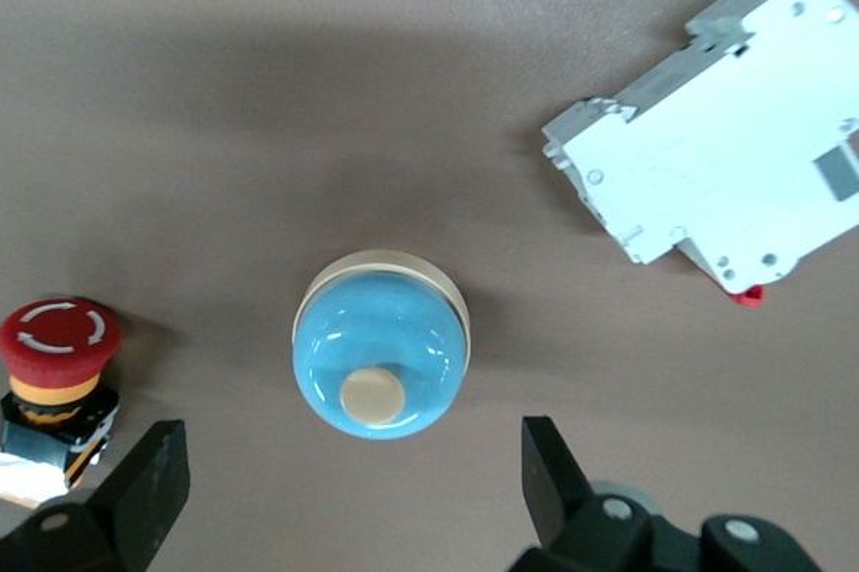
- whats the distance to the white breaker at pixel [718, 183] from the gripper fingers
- ~122 millimeters
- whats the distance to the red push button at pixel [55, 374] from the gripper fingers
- ~105 millimeters
